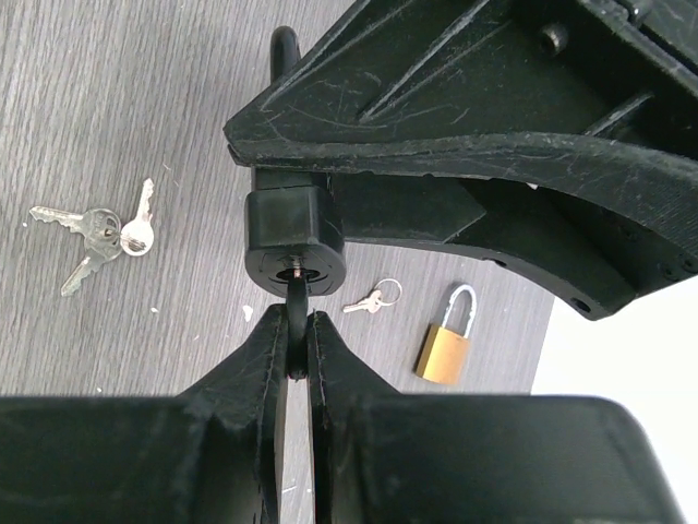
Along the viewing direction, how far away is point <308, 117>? 12.0 centimeters
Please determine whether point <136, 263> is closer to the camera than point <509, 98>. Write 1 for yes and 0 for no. 0
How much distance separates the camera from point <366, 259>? 37.1 centimeters
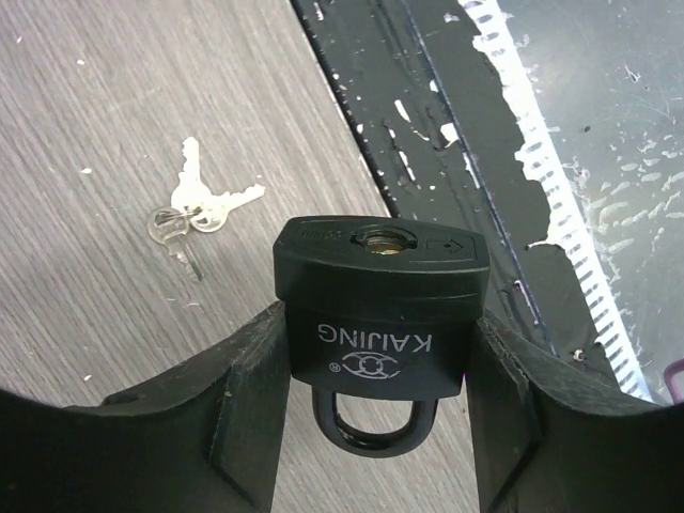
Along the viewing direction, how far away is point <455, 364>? 12.7 centimeters
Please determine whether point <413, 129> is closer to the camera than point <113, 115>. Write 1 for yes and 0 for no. 0
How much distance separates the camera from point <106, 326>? 22.6 centimeters
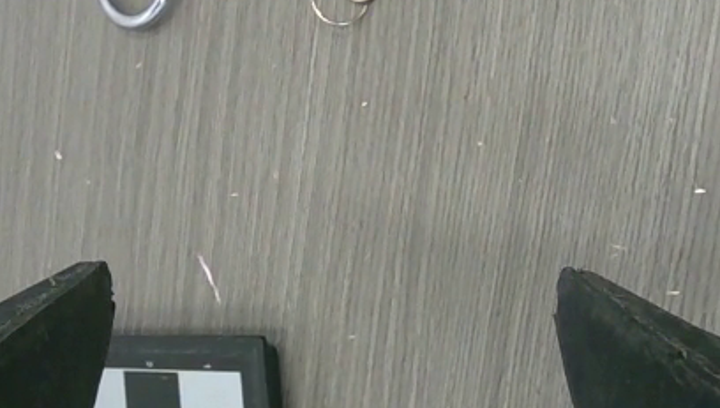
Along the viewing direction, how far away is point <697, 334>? 10.7 centimeters
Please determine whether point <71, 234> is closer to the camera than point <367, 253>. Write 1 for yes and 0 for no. 0
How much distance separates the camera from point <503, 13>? 28.3 centimeters
